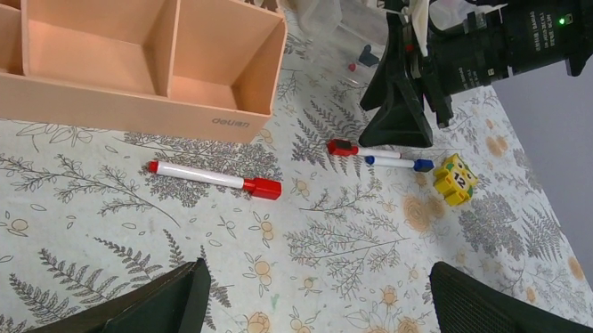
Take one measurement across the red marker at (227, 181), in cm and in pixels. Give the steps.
Actual span ≈ 10.3 cm
Edge pixels: (148, 168), (280, 191)
Apparent span = √((280 - 148)² + (191 - 168)²) = 134 px
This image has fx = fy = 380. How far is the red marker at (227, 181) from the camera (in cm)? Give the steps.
Distance = focal length · actual span / apparent span = 380 · 10.3 / 134 = 29.2 cm
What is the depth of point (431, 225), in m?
0.45
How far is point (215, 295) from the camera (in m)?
0.27
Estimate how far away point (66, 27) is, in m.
0.26
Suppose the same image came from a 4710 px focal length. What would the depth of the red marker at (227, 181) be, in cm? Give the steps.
Distance = focal length · actual span / apparent span = 4710 · 10.3 / 134 = 362.0 cm
